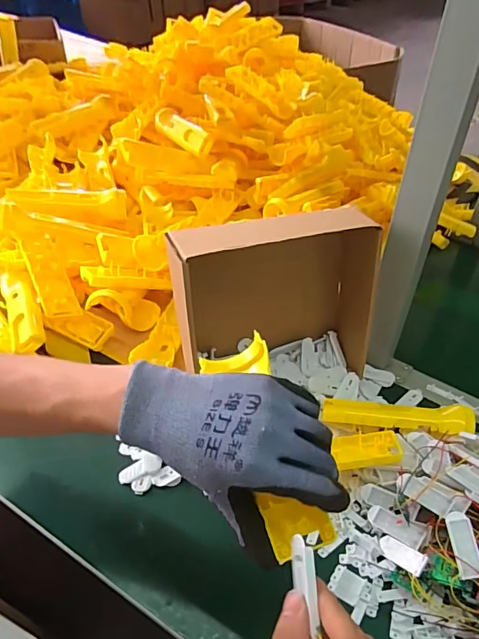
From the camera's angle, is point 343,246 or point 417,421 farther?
point 343,246

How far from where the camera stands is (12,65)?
1380 mm

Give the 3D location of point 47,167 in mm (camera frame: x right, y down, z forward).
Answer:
(-299, -220, 847)

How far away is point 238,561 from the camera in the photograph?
401mm

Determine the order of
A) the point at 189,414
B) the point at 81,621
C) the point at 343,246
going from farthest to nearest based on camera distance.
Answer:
the point at 81,621, the point at 343,246, the point at 189,414

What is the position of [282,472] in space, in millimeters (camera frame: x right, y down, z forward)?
(26, 91, 253)

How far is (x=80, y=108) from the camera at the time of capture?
3.267ft

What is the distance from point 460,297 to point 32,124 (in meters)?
0.823

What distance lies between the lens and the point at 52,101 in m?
1.016

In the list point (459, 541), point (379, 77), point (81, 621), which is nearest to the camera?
point (459, 541)

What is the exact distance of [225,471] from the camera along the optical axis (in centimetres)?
26.1

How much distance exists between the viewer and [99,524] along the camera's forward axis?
17.15 inches

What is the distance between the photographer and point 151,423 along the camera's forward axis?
0.293m

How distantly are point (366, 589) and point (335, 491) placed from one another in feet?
0.630

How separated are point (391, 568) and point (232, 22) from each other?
1104 millimetres

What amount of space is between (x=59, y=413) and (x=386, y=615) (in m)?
0.323

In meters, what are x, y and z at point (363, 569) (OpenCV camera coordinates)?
(0.118, 0.238, 0.384)

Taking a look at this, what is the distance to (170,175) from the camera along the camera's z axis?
33.58 inches

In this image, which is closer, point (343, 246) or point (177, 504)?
point (177, 504)

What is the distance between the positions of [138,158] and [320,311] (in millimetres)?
435

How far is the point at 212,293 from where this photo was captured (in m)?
0.607

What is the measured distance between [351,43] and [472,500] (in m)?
1.857

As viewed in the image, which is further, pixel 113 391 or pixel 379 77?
pixel 379 77
